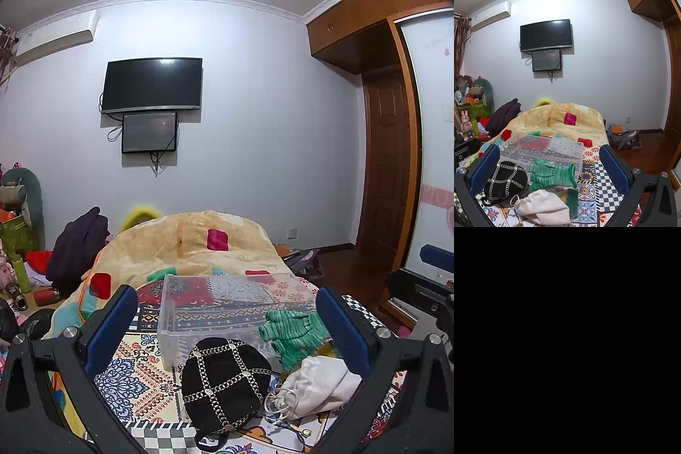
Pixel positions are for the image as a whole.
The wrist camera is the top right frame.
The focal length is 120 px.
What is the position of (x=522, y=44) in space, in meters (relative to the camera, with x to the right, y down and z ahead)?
(-0.598, -0.973, 1.364)

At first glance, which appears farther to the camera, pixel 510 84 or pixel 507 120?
pixel 510 84

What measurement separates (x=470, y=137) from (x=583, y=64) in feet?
5.247

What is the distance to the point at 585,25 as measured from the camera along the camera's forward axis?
1318 millimetres

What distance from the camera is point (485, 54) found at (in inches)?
57.26

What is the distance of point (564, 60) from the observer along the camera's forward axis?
1494mm

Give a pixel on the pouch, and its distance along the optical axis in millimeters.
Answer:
(545, 206), 173 millimeters

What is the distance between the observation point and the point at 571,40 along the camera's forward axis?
1336mm

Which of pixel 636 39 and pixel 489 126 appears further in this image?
pixel 636 39

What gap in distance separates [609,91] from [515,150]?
150.8cm

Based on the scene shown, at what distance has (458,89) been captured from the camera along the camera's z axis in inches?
54.09

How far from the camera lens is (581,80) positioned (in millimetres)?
1570

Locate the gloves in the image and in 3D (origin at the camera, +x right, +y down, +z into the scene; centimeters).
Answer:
(551, 174), at (-3.2, 13.5, 23.3)

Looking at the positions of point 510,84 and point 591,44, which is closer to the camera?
point 591,44

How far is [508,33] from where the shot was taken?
1356mm

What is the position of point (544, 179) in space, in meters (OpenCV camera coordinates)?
(-0.045, 0.143, 0.225)

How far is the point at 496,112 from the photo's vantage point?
3.083 ft

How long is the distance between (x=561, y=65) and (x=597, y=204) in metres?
1.511

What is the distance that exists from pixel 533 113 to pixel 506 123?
0.803ft
